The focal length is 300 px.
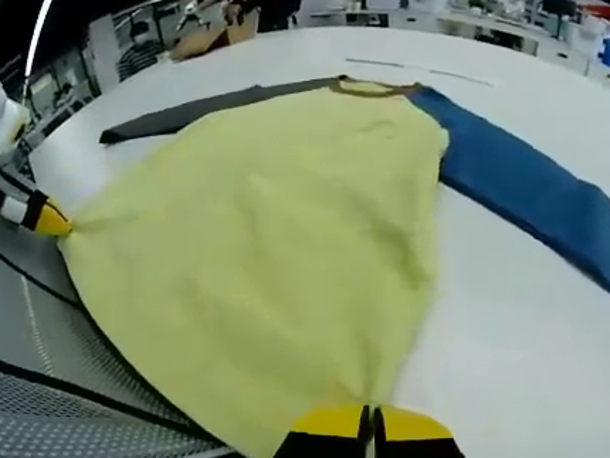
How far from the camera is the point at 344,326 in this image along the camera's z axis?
142 millimetres

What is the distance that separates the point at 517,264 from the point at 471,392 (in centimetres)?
8.9

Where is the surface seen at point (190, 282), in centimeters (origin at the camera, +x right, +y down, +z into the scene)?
(-7.4, 3.2, 18.2)

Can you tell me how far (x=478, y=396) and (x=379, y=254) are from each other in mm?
96

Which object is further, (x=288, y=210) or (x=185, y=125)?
(x=185, y=125)

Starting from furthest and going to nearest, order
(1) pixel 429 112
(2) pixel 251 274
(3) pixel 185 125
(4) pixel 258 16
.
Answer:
(4) pixel 258 16, (3) pixel 185 125, (1) pixel 429 112, (2) pixel 251 274

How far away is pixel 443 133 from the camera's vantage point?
257 millimetres

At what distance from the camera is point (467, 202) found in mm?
198

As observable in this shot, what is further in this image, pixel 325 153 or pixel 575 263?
pixel 325 153

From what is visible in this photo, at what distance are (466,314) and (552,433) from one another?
0.254ft

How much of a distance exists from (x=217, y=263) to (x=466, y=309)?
0.15 m

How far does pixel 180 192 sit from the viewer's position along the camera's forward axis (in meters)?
0.26

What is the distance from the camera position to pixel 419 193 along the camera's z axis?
0.634 ft

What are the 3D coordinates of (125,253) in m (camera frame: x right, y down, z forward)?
(-0.151, 0.015, 0.219)

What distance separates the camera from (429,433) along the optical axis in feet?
0.23

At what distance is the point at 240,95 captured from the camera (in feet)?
1.49

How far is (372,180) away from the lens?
0.21m

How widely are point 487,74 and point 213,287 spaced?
578 mm

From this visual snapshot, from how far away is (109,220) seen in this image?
0.26m

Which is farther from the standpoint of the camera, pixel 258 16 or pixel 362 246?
pixel 258 16

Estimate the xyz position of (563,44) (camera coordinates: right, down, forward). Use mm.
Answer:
(1664, -1406, 1209)

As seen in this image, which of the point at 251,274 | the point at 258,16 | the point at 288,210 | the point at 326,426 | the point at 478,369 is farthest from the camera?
the point at 258,16

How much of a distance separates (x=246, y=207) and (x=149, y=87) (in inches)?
35.04
